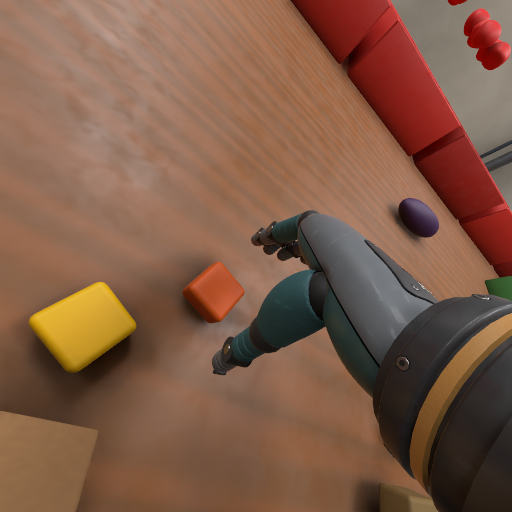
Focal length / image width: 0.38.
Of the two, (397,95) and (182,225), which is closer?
(182,225)

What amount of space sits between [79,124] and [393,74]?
1.225m

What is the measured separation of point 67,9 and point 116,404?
45.0 cm

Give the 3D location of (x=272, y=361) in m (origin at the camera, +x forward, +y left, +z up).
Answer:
(0.272, -0.021, -0.133)

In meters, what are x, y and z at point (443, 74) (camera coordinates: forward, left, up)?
(2.926, -2.544, 2.463)

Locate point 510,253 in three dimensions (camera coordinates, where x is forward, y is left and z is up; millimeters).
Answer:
(1487, -1755, 17)

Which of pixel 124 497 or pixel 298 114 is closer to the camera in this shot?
pixel 124 497

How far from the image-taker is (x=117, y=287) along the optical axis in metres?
0.202

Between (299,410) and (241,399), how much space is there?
0.088 meters

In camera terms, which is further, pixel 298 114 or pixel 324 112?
pixel 324 112

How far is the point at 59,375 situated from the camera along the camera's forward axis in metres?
0.162

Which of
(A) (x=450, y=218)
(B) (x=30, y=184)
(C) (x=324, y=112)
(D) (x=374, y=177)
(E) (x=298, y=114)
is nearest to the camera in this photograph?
(B) (x=30, y=184)

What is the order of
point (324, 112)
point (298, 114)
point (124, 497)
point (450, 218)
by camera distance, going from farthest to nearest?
1. point (450, 218)
2. point (324, 112)
3. point (298, 114)
4. point (124, 497)

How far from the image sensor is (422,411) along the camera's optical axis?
0.166 ft

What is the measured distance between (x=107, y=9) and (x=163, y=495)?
1.869 feet

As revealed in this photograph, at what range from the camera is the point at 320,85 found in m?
0.719

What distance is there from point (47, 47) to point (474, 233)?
6.790 ft

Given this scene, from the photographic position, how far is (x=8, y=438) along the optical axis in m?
0.098

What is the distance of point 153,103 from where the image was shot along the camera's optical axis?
0.969 ft

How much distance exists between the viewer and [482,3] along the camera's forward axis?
240.7 cm

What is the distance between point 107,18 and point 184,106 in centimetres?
14.2

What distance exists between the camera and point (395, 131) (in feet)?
3.581

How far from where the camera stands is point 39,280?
0.566 ft
